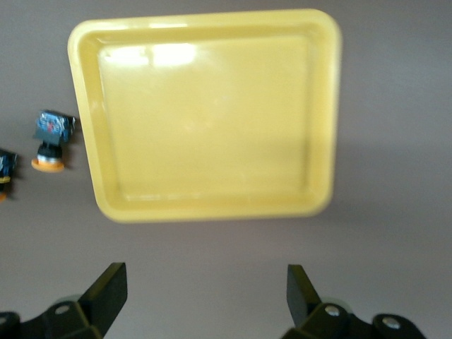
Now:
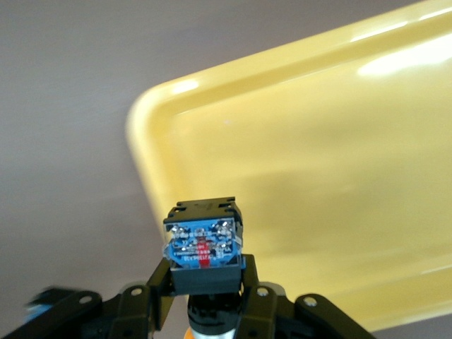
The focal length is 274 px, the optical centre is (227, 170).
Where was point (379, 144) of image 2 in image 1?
[229, 100]
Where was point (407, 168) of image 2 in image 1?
[244, 120]
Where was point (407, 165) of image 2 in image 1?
[244, 118]
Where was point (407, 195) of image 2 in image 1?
[242, 139]
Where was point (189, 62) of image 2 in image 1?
[115, 13]
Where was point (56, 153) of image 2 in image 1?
[12, 51]
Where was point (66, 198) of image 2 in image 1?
[15, 86]
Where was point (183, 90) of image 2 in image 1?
[101, 29]
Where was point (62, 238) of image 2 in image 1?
[7, 114]
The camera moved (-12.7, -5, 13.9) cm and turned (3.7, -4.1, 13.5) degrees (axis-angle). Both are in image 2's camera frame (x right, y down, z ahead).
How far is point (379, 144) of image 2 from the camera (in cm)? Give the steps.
Same point in image 1: (229, 100)
Lens distortion: small
With the camera's turn undone = (229, 100) rotated by (-3.7, 4.1, -13.5) degrees = (234, 118)
Disparity in x = 234 − 379 = -145 px
Pixels from centre = 234 − 227 = 7 px
Depth = (focal length × move right − pixels from centre × move ahead) / disparity = (274 × (-12.7) − 7 × 13.9) / (-145) = (-3479.8 − 97.3) / (-145) = -3577.1 / (-145) = 24.7 cm
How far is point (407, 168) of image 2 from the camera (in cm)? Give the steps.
Same point in image 1: (244, 120)
Lens distortion: small
With the camera's turn undone = (244, 120) rotated by (-3.7, 4.1, -13.5) degrees = (253, 133)
Disparity in x = 253 − 407 = -154 px
Pixels from centre = 253 − 227 = 26 px
Depth = (focal length × move right − pixels from centre × move ahead) / disparity = (274 × (-12.7) − 26 × 13.9) / (-154) = (-3479.8 − 361.4) / (-154) = -3841.2 / (-154) = 24.9 cm
